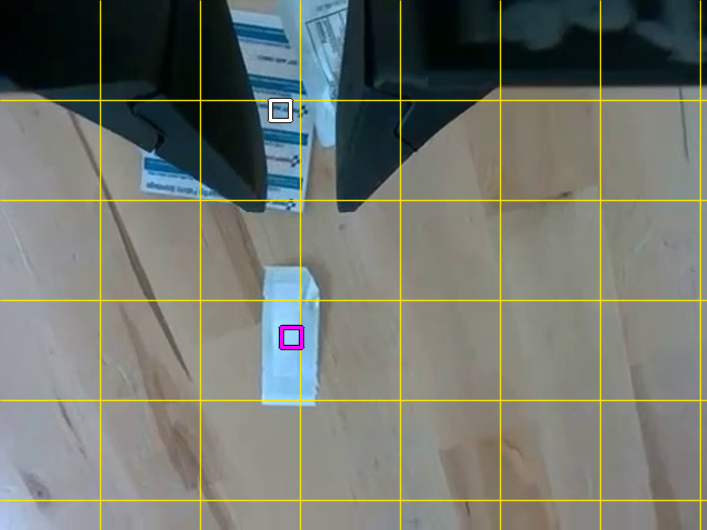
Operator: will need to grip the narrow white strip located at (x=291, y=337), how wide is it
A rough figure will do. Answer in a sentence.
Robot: A gripper closing on the narrow white strip located at (x=291, y=337) needs an opening of about 2 centimetres.
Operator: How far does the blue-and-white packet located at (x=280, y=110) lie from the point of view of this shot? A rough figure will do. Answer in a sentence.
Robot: The range from the camera to the blue-and-white packet located at (x=280, y=110) is 17 centimetres.
